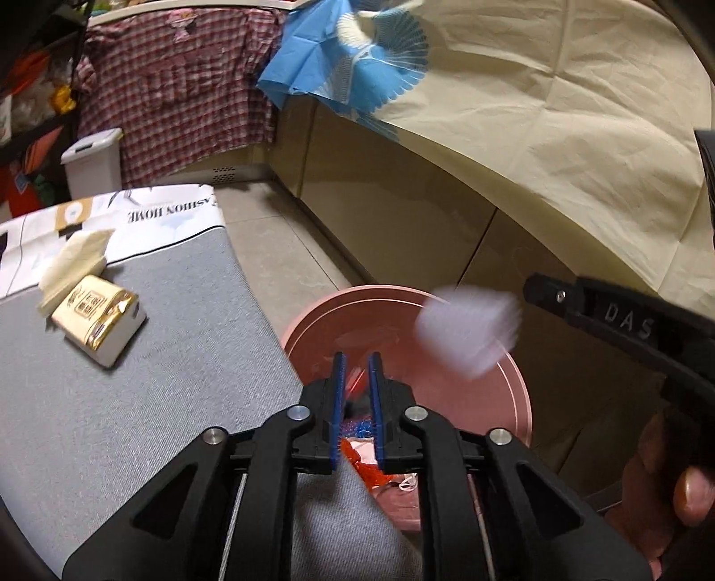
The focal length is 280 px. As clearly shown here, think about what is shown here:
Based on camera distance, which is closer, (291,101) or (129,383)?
(129,383)

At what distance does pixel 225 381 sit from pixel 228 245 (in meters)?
0.134

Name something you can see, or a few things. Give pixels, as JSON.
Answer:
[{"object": "grey table", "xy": [111, 402]}, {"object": "gold-and-white tissue pack", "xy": [98, 322]}, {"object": "wad", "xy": [468, 330]}]

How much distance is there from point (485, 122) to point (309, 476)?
0.367 metres

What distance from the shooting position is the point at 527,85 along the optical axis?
0.204 m

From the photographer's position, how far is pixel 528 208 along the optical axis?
24.1 centimetres

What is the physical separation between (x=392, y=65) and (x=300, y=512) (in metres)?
0.546

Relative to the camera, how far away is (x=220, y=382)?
5.52 inches

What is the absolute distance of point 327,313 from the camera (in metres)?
0.277

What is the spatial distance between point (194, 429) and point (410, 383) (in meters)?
0.312

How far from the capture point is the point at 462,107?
0.273m

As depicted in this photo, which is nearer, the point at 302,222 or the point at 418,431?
the point at 418,431

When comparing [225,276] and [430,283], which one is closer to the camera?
[225,276]

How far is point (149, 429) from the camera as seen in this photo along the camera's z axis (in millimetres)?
107

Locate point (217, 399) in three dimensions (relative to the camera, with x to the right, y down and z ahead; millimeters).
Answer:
(-79, 61, 133)

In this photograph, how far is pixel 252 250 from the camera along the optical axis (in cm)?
75.8

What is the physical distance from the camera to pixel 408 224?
0.485 m

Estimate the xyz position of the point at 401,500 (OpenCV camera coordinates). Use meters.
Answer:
(0.057, 0.275, 0.281)
